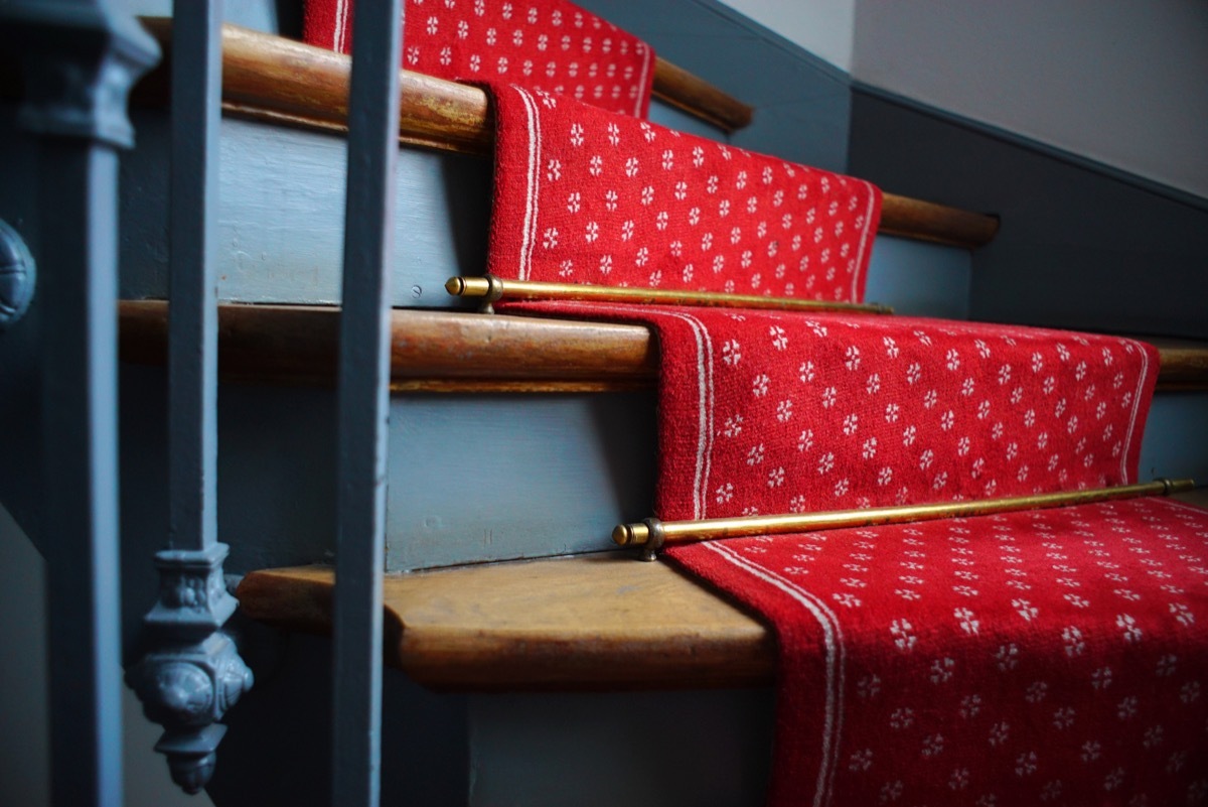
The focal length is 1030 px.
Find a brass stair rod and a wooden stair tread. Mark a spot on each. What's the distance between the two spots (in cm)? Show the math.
Brass stair rod: at (869, 519), depth ≈ 113.4 cm
Wooden stair tread: at (465, 115), depth ≈ 114.7 cm
Offset across the image ≈ 63.2 cm
Depth offset = 114.7 - 113.4 = 1.3 cm
Distance = √(offset across the image² + depth offset²) = √(63.2² + 1.3²) = 63.2 cm
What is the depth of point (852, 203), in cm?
159.7
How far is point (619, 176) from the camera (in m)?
1.24
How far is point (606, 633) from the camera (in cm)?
86.1
